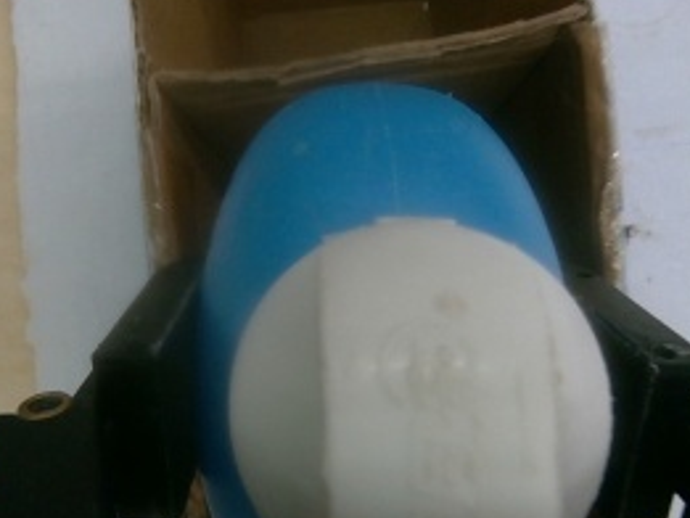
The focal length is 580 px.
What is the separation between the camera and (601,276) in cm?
11.3

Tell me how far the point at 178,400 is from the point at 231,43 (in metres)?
0.211

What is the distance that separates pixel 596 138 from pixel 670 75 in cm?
21.0

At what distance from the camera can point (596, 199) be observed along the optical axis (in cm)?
12.3

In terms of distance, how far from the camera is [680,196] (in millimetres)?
286

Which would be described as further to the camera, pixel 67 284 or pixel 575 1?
pixel 67 284

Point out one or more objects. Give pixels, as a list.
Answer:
- blue bottle (376,225)

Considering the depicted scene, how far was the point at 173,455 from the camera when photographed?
76mm

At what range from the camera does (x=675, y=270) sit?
28.2cm

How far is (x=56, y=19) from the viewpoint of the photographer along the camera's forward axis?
0.299 meters

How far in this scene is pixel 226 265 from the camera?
0.272ft

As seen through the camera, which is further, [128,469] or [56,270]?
[56,270]

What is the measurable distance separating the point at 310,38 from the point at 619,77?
0.503 ft

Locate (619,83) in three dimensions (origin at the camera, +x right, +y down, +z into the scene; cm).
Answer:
(13.4, -8.6, 29.0)

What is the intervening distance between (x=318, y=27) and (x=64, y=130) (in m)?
0.142

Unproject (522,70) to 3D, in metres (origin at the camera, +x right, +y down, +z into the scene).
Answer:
(0.042, -0.045, 0.141)

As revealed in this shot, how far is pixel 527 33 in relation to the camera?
12.4 cm
